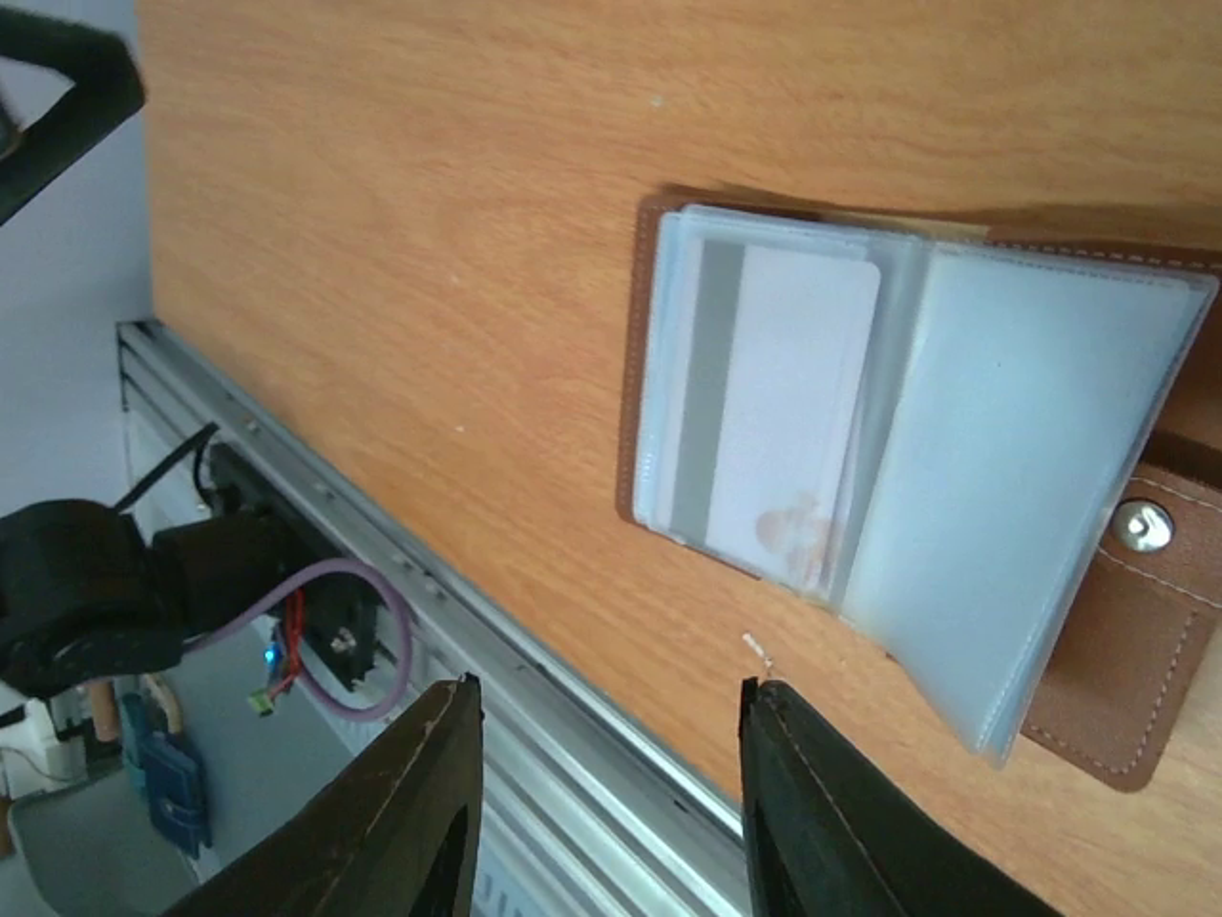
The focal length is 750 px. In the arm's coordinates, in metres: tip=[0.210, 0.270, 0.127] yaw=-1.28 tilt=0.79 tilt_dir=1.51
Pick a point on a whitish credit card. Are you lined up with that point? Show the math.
Whitish credit card: pixel (774, 409)
Where the gripper would land, going straight down: (924, 538)
Gap right in the picture ≈ -0.044 m
Gap up in the picture ≈ 0.024 m
Picture right, in the arm's axes = (cos(yaw), sin(yaw)) = (cos(-1.28), sin(-1.28)) = (0.287, -0.958)
Picture up, in the arm's axes = (-sin(yaw), cos(yaw)) = (0.958, 0.287)
Move = gap right · picture right + gap up · picture up = -0.044 · (0.287, -0.958) + 0.024 · (0.958, 0.287) = (0.010, 0.049) m
Target = tip + move = (0.210, 0.270) + (0.010, 0.049) = (0.220, 0.319) m
Distance to move = √(0.010² + 0.049²) = 0.050 m
Lined up (within 0.02 m)? 0.050 ≥ 0.02, so no
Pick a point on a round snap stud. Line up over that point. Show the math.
Round snap stud: pixel (1142, 526)
Where the gripper would land, going straight down: (924, 538)
Gap right in the picture ≈ 0.039 m
Gap up in the picture ≈ 0.013 m
Picture right, in the arm's axes = (cos(yaw), sin(yaw)) = (cos(-1.28), sin(-1.28)) = (0.287, -0.958)
Picture up, in the arm's axes = (-sin(yaw), cos(yaw)) = (0.958, 0.287)
Move = gap right · picture right + gap up · picture up = 0.039 · (0.287, -0.958) + 0.013 · (0.958, 0.287) = (0.024, -0.034) m
Target = tip + move = (0.210, 0.270) + (0.024, -0.034) = (0.234, 0.236) m
Distance to move = √(0.024² + (-0.034)²) = 0.042 m
Lined up before moving (within 0.02 m)? 0.042 ≥ 0.02, so no
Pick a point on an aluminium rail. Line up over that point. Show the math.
Aluminium rail: pixel (440, 631)
Where the gripper would land, going straight down: (924, 538)
Gap right in the picture ≈ -0.226 m
Gap up in the picture ≈ -0.100 m
Picture right, in the arm's axes = (cos(yaw), sin(yaw)) = (cos(-1.28), sin(-1.28)) = (0.287, -0.958)
Picture up, in the arm's axes = (-sin(yaw), cos(yaw)) = (0.958, 0.287)
Move = gap right · picture right + gap up · picture up = -0.226 · (0.287, -0.958) + (-0.100) · (0.958, 0.287) = (-0.161, 0.188) m
Target = tip + move = (0.210, 0.270) + (-0.161, 0.188) = (0.049, 0.458) m
Distance to move = √((-0.161)² + 0.188²) = 0.248 m
Lined up before moving (within 0.02 m)? 0.248 ≥ 0.02, so no
